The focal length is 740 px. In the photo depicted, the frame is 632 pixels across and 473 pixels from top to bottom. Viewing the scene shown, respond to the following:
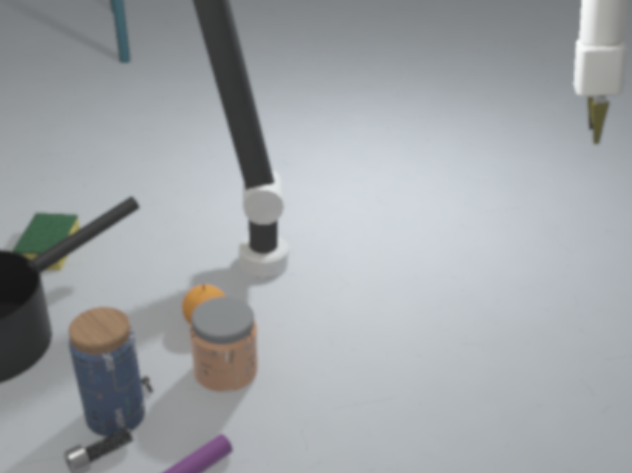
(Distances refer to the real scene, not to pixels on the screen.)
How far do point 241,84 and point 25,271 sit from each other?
15.17 inches

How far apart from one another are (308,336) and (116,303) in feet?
0.92

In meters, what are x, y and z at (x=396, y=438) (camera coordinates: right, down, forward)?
(0.094, 0.237, 0.868)

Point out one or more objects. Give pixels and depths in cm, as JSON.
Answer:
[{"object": "sponge", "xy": [47, 234], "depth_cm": 112.7}]

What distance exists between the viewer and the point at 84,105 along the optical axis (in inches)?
62.45

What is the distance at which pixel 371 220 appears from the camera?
1252mm

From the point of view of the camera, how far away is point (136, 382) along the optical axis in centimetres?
83.1

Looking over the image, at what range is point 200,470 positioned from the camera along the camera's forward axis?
800 mm

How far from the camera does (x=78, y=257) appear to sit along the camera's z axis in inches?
44.86

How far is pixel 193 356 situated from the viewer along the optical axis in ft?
2.96

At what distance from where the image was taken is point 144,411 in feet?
2.86

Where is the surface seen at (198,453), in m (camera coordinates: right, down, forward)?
(-0.129, 0.239, 0.807)

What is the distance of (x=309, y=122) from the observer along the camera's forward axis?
154.9 cm
